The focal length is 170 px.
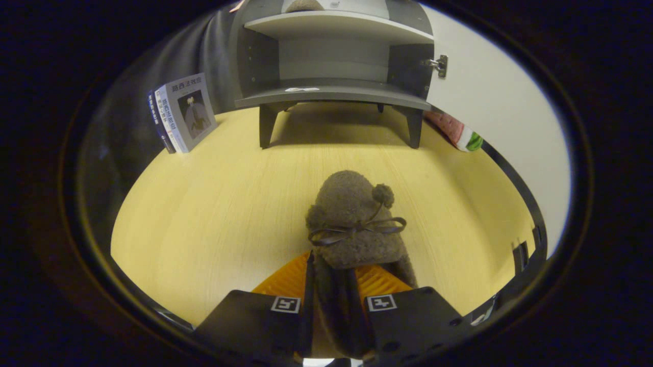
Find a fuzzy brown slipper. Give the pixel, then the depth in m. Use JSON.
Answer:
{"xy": [352, 219], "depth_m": 0.127}

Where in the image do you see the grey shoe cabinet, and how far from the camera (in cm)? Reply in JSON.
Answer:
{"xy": [331, 92], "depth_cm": 22.6}

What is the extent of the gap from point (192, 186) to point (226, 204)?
118 millimetres

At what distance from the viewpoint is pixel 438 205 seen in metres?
0.232

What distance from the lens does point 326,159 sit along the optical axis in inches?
11.57

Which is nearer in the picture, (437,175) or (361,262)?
(361,262)

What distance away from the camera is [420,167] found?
29.4 centimetres

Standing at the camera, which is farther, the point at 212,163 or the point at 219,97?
the point at 219,97

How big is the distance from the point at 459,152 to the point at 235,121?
2.304ft

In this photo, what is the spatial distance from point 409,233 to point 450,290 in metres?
0.118

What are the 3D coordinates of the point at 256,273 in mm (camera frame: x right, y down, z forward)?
(-84, 109, 154)

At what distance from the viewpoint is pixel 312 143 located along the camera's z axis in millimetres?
329

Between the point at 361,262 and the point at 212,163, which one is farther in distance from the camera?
the point at 212,163

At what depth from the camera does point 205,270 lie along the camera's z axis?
14.4 cm

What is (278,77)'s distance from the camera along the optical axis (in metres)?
0.383

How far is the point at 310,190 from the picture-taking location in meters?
0.244

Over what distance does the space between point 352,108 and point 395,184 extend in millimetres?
382

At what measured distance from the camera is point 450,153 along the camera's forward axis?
1.139ft

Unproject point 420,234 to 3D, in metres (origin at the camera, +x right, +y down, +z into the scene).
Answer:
(0.122, 0.069, 0.197)
